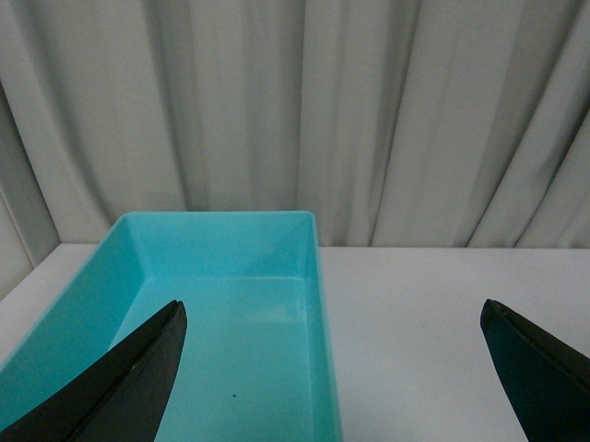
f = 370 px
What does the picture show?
An empty turquoise bin sits on a pale surface in front of a light grey curtain, with two dark gripper fingers at the sides.

What's the range from the camera to the turquoise bin at x=318, y=305, in inches?
13.5

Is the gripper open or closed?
The gripper is open.

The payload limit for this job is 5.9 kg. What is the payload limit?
5.9 kg

So how far away from us is the point at x=409, y=424 in this picture, in inches?
13.2

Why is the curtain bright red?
It isn't red; it's light grey.

